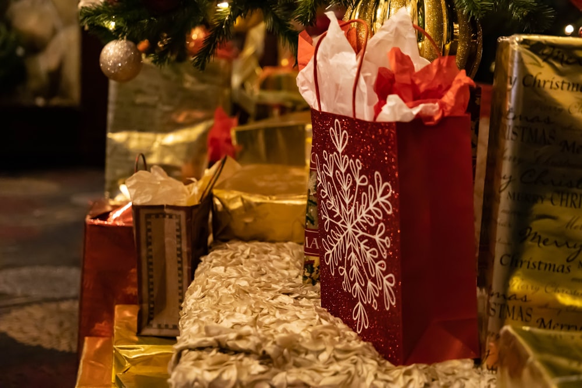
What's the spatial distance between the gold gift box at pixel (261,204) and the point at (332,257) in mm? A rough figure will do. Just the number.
304
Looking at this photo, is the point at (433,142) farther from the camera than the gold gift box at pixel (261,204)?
No.
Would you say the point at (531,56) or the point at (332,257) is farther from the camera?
point at (332,257)
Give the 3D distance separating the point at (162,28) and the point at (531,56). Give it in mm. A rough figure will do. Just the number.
620
